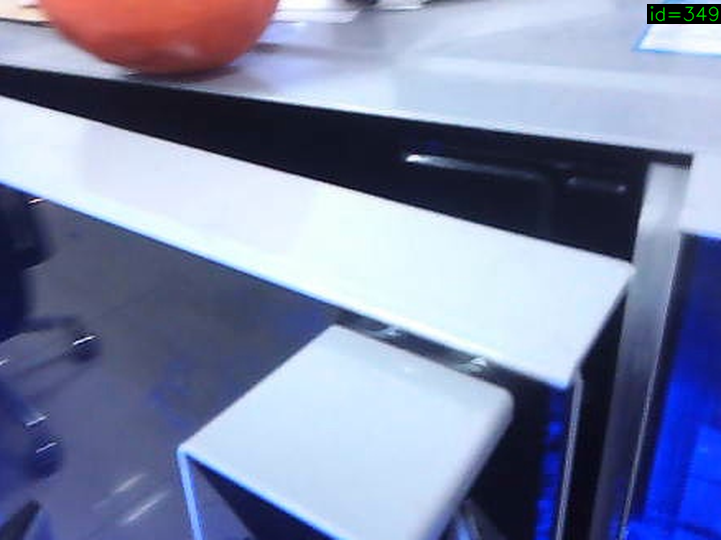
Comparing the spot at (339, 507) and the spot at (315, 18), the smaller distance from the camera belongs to the spot at (339, 507).
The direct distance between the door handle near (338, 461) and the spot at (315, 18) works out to 7.9 inches.
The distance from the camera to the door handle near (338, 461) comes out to 4.0 inches.
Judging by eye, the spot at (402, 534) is 3.7 inches from the camera.
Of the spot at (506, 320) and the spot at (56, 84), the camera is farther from the spot at (56, 84).
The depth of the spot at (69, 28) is 7.4 inches.
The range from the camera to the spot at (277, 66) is 8.6 inches.
